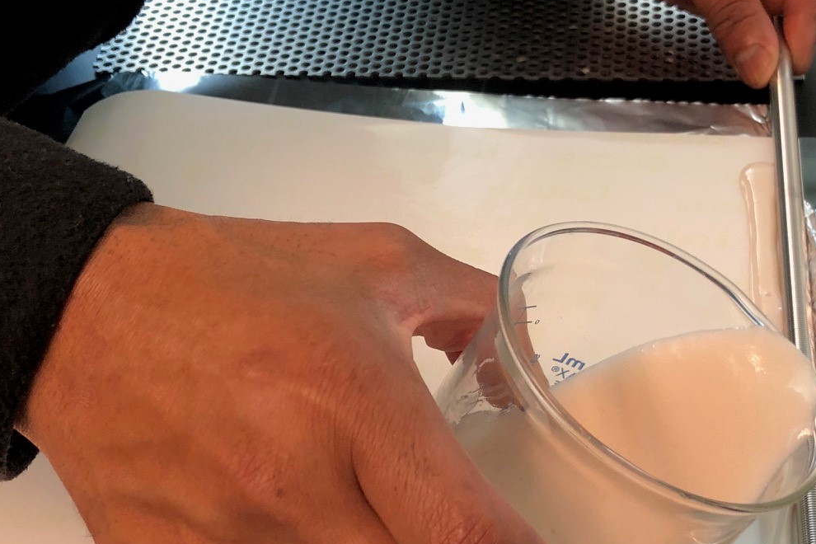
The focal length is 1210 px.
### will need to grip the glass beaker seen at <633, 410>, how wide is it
That'd be about 7.8 centimeters.

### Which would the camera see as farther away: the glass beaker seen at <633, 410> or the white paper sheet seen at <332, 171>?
That's the white paper sheet.

